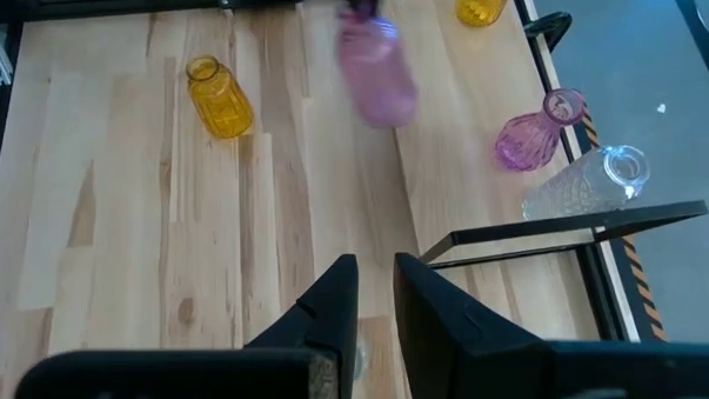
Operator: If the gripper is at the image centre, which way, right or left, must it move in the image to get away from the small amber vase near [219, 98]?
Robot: Right.
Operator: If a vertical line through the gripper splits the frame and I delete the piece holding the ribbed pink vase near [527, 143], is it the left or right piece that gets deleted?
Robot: Right.
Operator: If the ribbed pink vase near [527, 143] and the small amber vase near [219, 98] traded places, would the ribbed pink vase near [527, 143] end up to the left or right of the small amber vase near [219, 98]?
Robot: Left.
